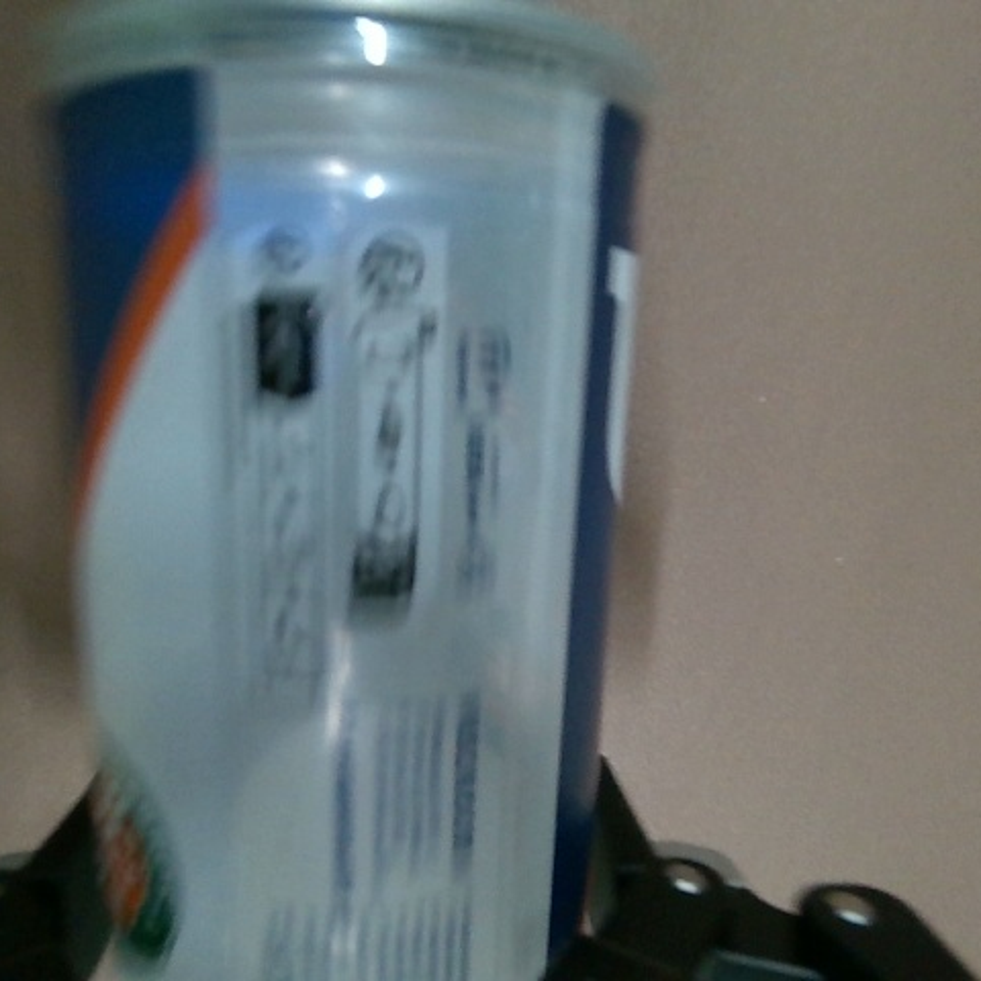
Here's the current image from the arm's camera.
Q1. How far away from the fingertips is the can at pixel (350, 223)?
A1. Around 12.1 centimetres

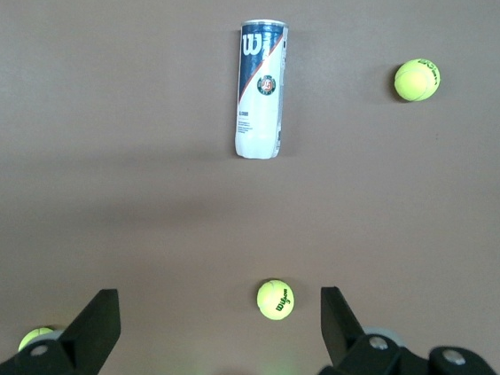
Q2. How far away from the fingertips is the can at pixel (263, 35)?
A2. Around 43.1 centimetres

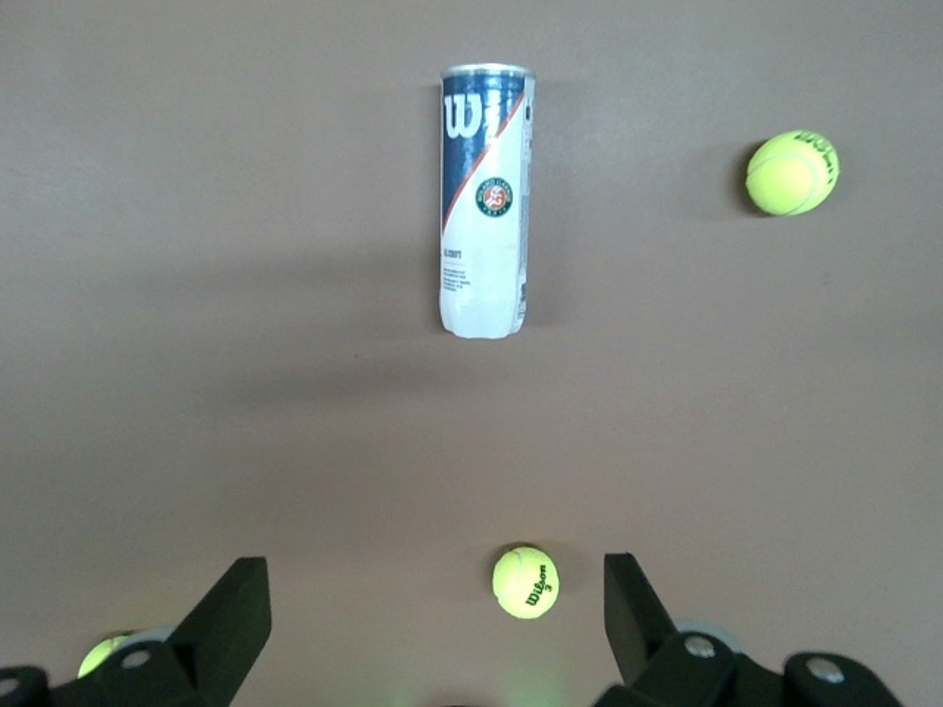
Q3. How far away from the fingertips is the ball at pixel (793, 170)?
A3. Around 44.3 centimetres

